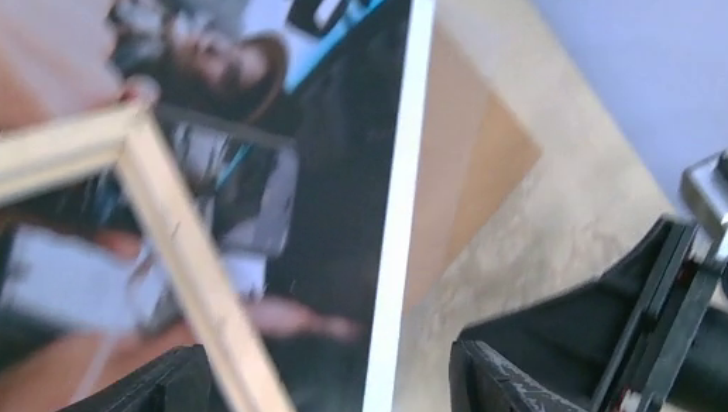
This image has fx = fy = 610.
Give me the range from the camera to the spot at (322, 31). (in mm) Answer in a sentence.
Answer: It's about 384 mm away.
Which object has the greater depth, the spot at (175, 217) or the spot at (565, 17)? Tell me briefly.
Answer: Farther: the spot at (565, 17)
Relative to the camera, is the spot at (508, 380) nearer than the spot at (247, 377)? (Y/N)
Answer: Y
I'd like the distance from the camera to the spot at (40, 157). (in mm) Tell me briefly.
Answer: About 260 mm from the camera.
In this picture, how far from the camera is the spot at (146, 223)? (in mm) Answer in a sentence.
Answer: The camera is 292 mm from the spot at (146, 223).
